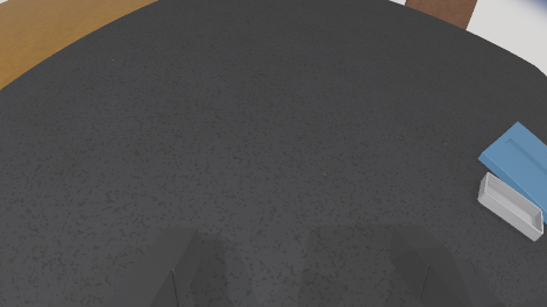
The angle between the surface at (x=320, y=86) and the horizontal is 0°.
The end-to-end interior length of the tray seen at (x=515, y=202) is 2.4 inches.
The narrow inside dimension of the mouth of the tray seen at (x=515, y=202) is 1.2 inches.
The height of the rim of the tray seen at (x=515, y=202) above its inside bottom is 0.3 inches.
